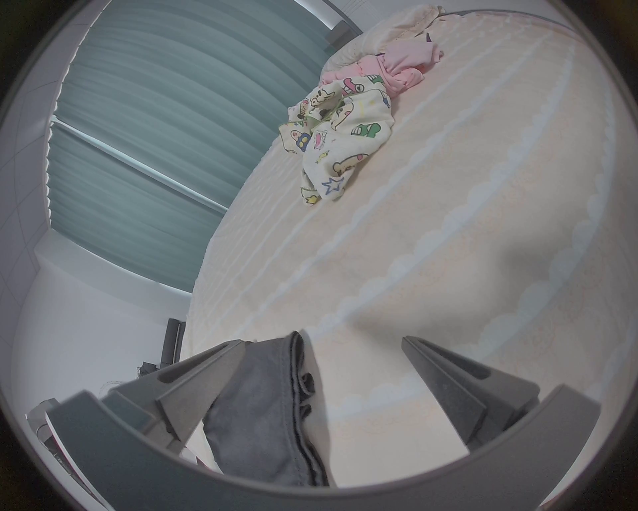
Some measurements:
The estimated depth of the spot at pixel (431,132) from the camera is 0.144 m.
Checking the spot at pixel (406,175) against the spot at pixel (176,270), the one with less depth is the spot at pixel (406,175).
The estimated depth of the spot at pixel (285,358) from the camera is 0.151 m.
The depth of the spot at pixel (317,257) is 0.206 m.
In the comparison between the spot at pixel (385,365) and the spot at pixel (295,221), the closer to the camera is the spot at pixel (385,365).
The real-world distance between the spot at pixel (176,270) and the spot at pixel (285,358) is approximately 2.510 m.
